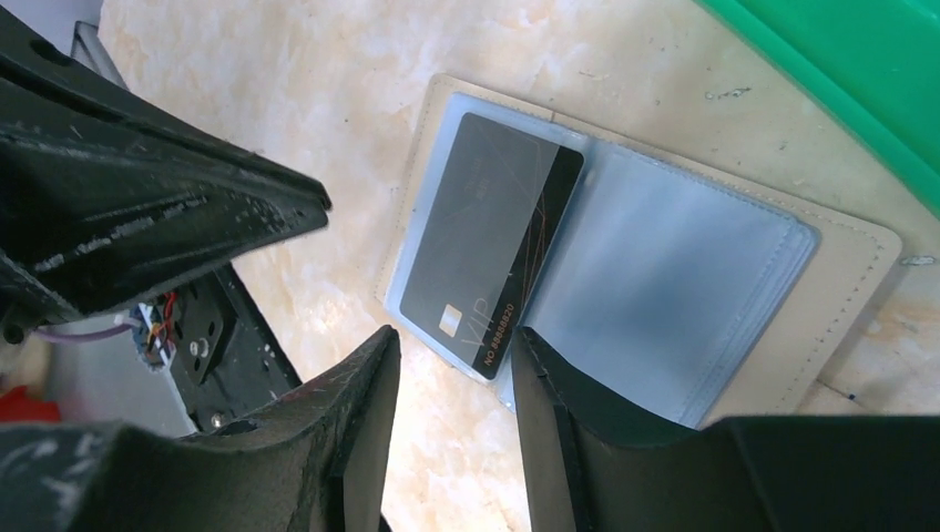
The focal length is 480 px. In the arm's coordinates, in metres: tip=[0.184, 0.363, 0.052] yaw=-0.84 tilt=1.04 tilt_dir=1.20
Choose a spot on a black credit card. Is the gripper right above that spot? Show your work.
Black credit card: at (510, 171)
Where the gripper would land: (505, 327)
Offset right in the picture ≈ 0.003 m
Offset up in the picture ≈ 0.055 m
Picture right, in the arm's axes = (cos(yaw), sin(yaw)) = (cos(-0.84), sin(-0.84)) = (0.667, -0.745)
Picture up, in the arm's axes = (-sin(yaw), cos(yaw)) = (0.745, 0.667)
Move = offset right * picture right + offset up * picture up = 0.003 * (0.667, -0.745) + 0.055 * (0.745, 0.667) = (0.043, 0.034) m
Goal = tip + move = (0.184, 0.363) + (0.043, 0.034) = (0.227, 0.397) m
Length of the move = sqrt(0.043^2 + 0.034^2) = 0.055 m
Lined up (within 0.02 m)? 0.055 >= 0.02, so no
